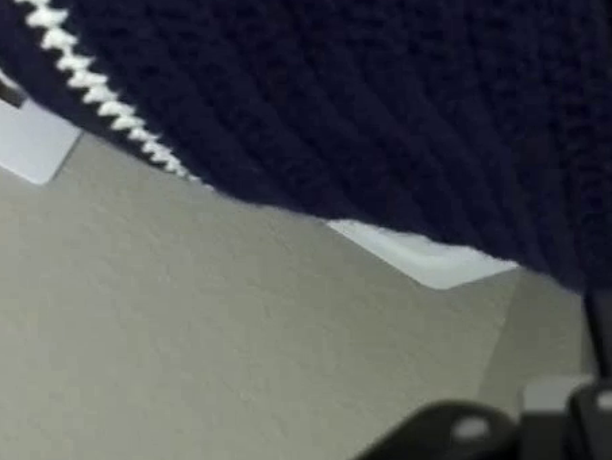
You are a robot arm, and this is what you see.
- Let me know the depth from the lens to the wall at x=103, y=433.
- Approximately 769 mm.
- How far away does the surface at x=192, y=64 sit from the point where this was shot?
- Depth: 299 mm.
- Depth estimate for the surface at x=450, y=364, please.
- 895 mm from the camera.
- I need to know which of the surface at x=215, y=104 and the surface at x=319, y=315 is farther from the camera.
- It's the surface at x=319, y=315.
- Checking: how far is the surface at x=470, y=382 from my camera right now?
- 898 mm from the camera.
